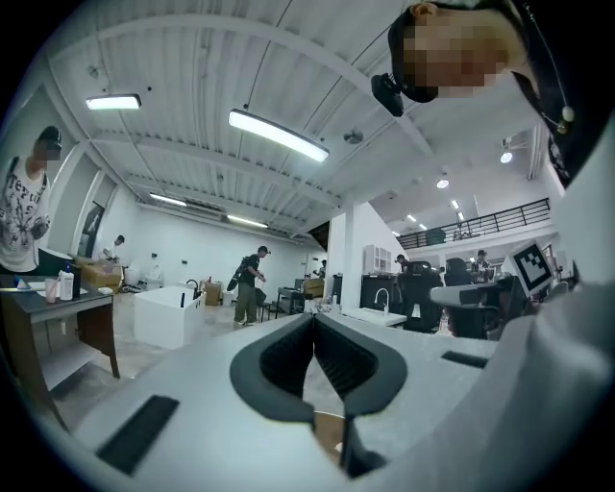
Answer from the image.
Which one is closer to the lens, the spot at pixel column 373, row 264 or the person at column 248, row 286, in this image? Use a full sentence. Comparing the spot at pixel column 373, row 264 and the person at column 248, row 286, the smaller distance from the camera belongs to the person at column 248, row 286.
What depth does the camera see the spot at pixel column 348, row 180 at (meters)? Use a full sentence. Measured from the camera, the spot at pixel column 348, row 180 is 2.404 m away.
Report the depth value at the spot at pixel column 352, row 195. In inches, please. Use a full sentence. The depth of the spot at pixel column 352, row 195 is 101.9 in.
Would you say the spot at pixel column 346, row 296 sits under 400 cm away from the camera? yes
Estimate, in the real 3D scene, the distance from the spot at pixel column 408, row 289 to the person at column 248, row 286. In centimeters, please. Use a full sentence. The real-world distance between the spot at pixel column 408, row 289 and the person at column 248, row 286 is approximately 275.7 cm.
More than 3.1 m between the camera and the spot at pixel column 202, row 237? yes
